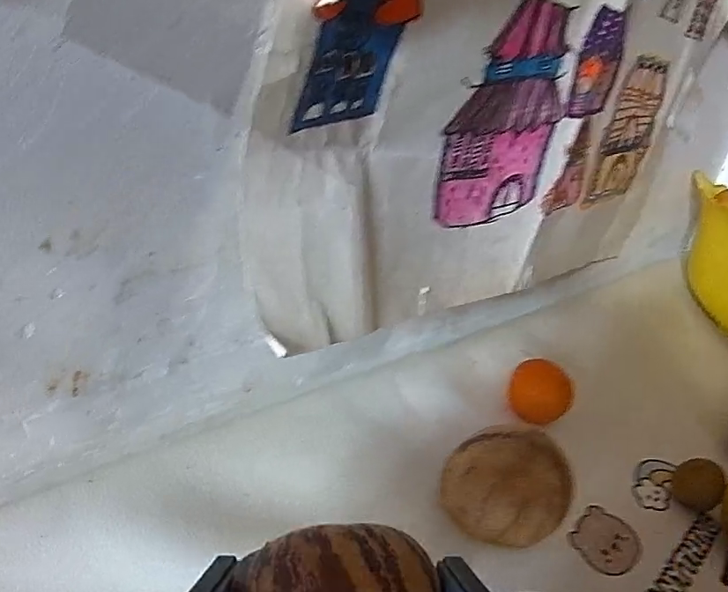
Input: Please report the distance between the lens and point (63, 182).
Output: approximately 16.0 centimeters
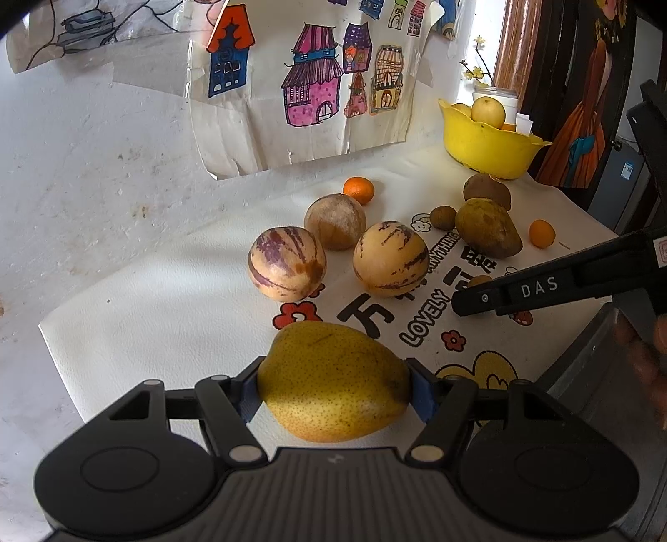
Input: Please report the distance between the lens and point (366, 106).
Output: approximately 33.6 centimeters
